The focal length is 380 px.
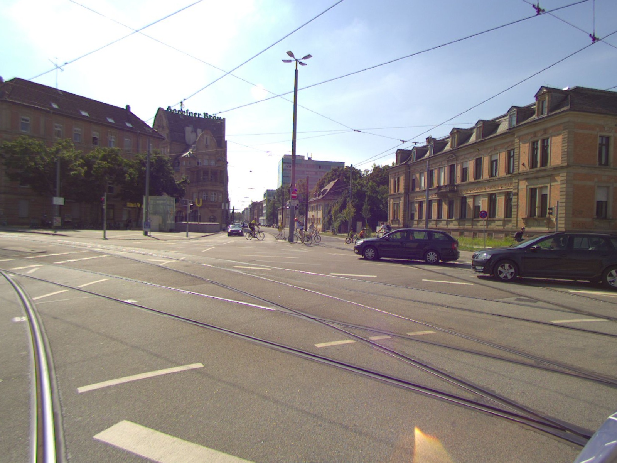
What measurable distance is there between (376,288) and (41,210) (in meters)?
58.4

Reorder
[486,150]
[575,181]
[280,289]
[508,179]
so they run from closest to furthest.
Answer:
[280,289], [575,181], [508,179], [486,150]

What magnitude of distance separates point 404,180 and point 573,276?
50.5 metres

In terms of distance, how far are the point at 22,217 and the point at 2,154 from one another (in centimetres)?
911

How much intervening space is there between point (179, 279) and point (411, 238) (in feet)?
32.1

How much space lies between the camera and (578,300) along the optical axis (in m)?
7.92

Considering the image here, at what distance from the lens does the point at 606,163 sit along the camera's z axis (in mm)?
31024

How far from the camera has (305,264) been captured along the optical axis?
533 inches

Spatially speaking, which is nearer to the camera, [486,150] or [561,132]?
[561,132]

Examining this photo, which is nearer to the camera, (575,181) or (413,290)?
(413,290)

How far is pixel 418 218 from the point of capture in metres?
56.2

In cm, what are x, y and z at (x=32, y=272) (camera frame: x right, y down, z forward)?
(-714, 104, 1005)

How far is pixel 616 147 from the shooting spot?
3128 cm

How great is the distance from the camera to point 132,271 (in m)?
10.8

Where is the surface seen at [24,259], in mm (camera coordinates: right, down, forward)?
(-9669, 904, 13206)

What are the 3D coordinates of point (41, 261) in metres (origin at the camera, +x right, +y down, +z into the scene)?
(-8.80, 0.94, 12.74)

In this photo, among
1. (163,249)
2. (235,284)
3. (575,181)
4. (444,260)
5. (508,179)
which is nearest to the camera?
(235,284)

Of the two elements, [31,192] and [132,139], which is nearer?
[31,192]

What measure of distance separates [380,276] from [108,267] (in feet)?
26.8

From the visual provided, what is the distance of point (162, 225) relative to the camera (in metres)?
46.5

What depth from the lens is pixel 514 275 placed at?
35.7 feet

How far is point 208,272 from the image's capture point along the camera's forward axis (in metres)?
11.0

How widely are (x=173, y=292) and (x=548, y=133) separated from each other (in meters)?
35.3
